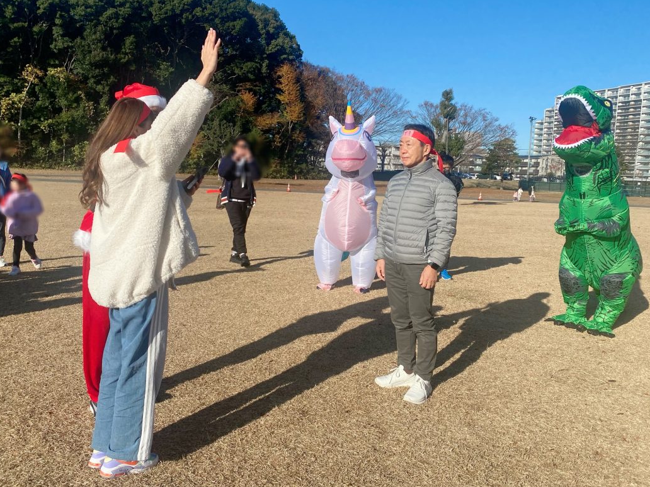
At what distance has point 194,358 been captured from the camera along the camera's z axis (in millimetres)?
4597

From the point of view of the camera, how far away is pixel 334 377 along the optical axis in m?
4.33

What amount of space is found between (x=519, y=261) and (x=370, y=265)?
175 inches

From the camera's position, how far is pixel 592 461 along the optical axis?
3203 millimetres

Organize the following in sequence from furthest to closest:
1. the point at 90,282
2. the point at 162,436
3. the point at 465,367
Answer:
the point at 465,367 > the point at 162,436 > the point at 90,282

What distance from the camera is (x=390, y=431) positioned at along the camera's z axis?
3479 millimetres

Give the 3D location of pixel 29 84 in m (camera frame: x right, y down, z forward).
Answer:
(-1.62, -0.87, 3.04)

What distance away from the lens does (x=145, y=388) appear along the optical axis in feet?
9.05

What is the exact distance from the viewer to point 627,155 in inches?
2304

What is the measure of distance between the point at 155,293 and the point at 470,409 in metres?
2.31

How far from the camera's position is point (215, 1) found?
164 inches

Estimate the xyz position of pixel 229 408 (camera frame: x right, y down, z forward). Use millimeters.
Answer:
(-635, 1097, 3733)

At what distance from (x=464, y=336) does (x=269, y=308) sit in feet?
7.07

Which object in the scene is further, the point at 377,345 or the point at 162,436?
the point at 377,345

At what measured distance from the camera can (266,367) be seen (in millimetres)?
4500

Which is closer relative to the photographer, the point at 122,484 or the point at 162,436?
the point at 122,484

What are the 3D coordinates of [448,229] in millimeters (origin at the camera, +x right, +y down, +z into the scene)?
(824, -91, 3698)

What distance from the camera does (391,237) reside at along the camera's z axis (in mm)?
3987

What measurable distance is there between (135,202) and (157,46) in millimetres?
2091

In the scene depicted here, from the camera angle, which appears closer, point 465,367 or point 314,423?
point 314,423

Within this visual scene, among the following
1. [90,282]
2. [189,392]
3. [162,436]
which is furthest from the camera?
[189,392]

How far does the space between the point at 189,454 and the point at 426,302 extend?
70.8 inches

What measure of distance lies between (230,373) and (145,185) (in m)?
2.23
